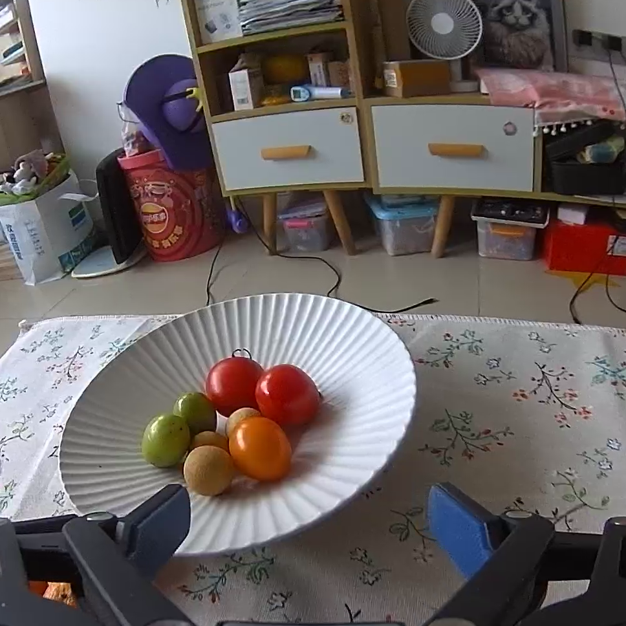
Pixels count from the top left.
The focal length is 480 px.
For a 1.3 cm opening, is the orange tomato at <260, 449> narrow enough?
no
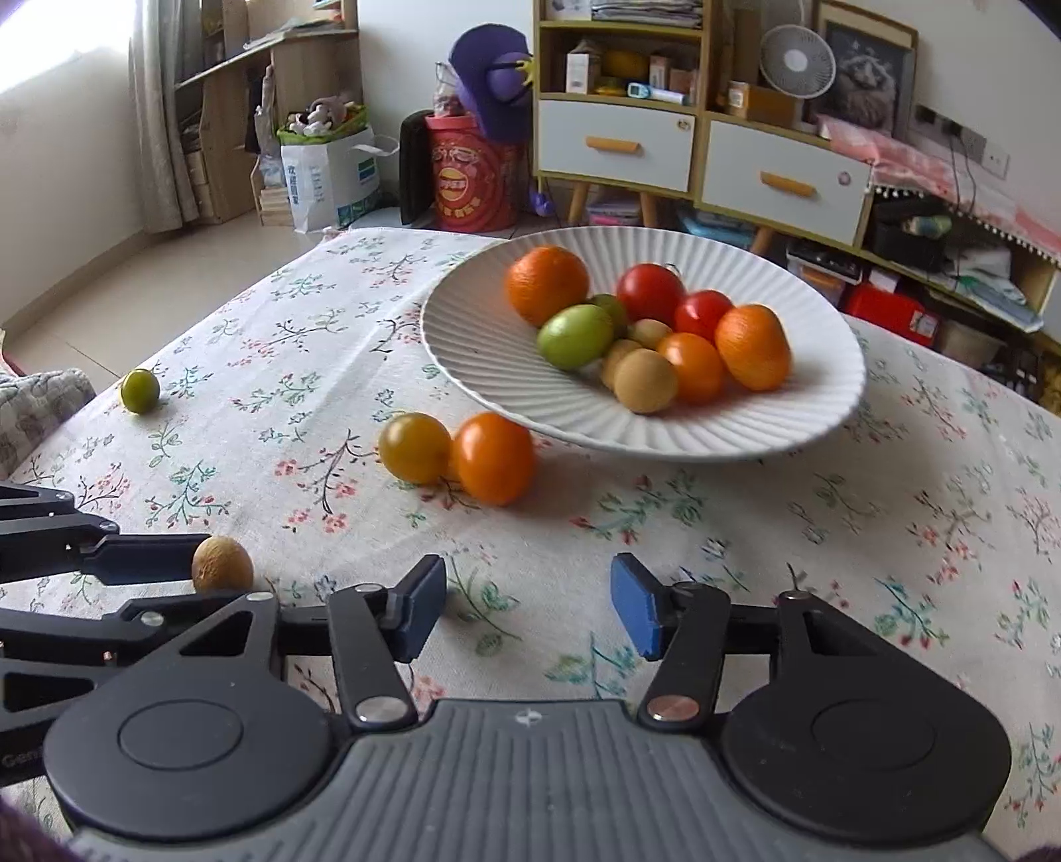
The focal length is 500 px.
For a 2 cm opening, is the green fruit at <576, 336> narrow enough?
no
